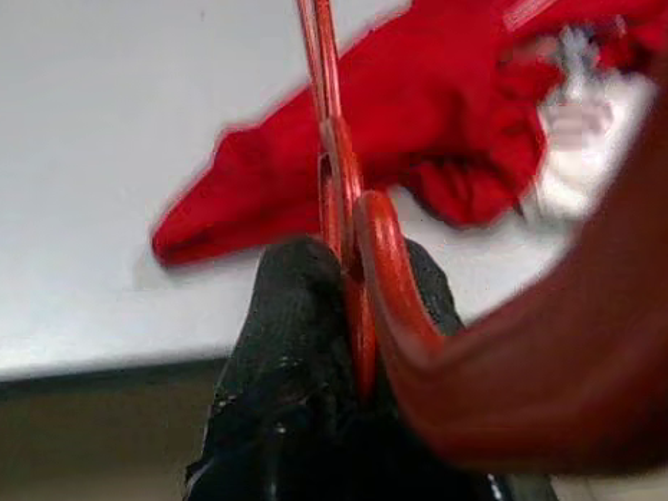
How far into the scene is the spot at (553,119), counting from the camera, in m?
The spot at (553,119) appears at a camera distance of 0.358 m.

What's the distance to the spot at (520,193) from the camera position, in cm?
The spot at (520,193) appears at a camera distance of 30.3 cm.

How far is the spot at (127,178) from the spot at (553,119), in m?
The 3D distance between the spot at (127,178) and the spot at (553,119) comes to 0.261 m.

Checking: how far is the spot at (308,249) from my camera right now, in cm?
In this image, the depth of the spot at (308,249) is roughly 8.3 cm.

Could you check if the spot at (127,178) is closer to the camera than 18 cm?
no

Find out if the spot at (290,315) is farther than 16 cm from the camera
no

